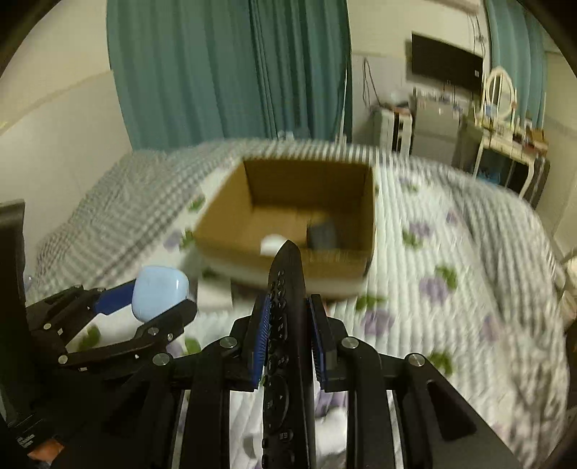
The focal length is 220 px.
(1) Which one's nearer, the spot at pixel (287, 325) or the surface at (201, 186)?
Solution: The spot at pixel (287, 325).
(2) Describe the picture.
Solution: Black robot arms reach over a bed with a flowered cover, where an open box and several small items lie, with teal curtains and a wall-mounted screen behind.
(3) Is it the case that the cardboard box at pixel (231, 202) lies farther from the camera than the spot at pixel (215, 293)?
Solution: Yes.
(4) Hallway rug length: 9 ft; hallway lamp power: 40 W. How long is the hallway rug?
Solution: The hallway rug is 9 ft long.
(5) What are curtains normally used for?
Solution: They are used to block light and give privacy at a window.
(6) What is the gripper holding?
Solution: It appears to be holding a long, dark object with a rounded tip.
